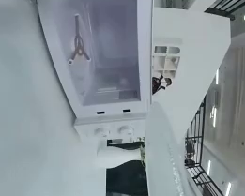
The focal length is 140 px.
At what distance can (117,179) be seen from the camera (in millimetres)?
1049

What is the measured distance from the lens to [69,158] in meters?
0.424

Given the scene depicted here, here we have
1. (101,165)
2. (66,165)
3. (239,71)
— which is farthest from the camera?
(239,71)

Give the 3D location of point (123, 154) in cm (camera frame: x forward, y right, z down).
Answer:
(65.0, -0.5, 26.3)

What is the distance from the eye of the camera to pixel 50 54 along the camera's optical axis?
40.4 cm

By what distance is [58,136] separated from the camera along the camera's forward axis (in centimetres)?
39.7

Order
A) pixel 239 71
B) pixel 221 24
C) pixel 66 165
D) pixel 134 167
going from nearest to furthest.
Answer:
pixel 66 165, pixel 134 167, pixel 221 24, pixel 239 71

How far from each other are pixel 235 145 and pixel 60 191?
7.729 metres

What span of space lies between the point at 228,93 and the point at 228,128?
1930 millimetres

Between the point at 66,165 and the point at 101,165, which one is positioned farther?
the point at 101,165

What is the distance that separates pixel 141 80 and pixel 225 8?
4.714 m

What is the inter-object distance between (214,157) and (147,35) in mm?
8550

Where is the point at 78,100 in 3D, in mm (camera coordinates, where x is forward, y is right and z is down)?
(461, -135, 6)

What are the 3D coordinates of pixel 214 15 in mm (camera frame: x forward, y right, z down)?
(3415, 2368, -2539)

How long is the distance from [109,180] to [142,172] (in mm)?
282

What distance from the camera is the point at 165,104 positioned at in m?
3.724

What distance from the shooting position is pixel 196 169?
17.710 feet

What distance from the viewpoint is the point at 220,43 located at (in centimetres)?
343.0

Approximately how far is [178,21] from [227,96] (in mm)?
5119

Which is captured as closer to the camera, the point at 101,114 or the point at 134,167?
the point at 101,114

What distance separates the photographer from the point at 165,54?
2.949m

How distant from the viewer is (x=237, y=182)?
418.7 centimetres

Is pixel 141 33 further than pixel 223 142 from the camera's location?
No
